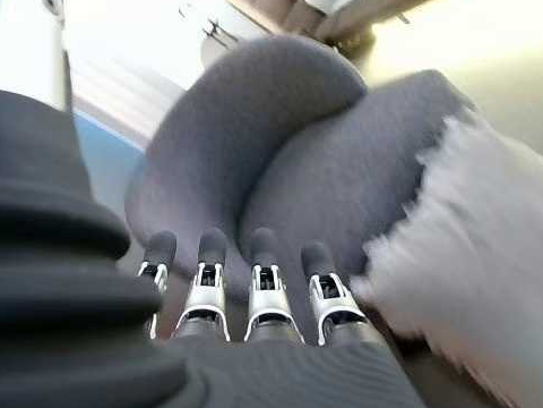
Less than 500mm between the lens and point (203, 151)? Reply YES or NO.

NO

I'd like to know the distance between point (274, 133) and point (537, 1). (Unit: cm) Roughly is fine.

91cm

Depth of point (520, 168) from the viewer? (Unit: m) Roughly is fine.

0.59m

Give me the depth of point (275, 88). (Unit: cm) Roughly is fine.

101cm

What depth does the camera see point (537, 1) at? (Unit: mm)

1182mm

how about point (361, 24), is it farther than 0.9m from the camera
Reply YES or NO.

YES

